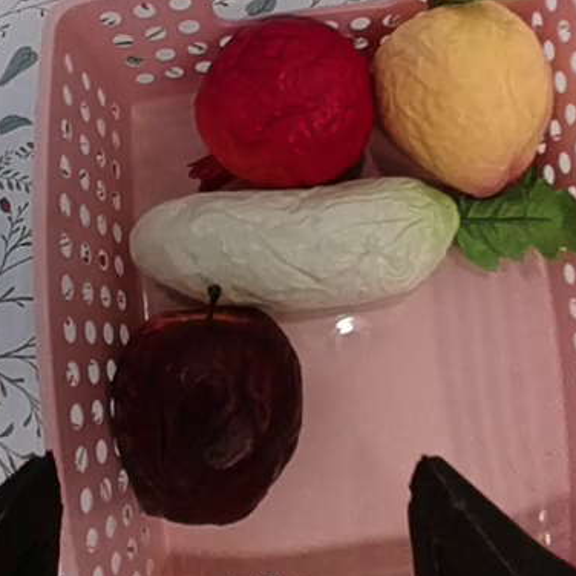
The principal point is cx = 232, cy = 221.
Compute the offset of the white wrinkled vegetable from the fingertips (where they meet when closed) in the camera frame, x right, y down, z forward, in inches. [1.7, -1.7, 3.5]
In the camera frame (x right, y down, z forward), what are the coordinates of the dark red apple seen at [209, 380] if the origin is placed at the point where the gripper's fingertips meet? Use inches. [-0.3, 0.0, 2.7]
